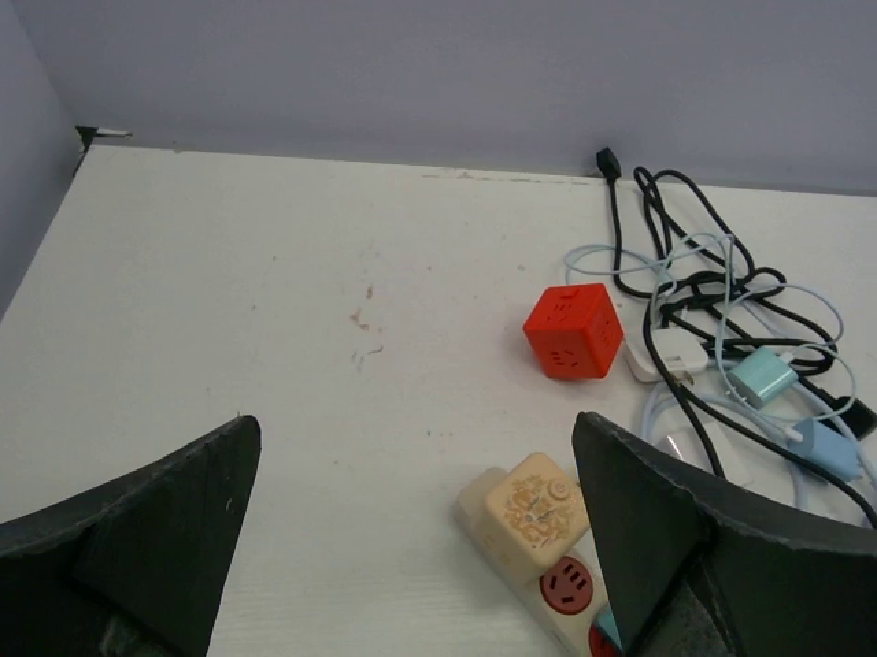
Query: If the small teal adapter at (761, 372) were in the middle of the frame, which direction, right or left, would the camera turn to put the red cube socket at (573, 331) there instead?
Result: Left
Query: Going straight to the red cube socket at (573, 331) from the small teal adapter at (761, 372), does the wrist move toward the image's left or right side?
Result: Left
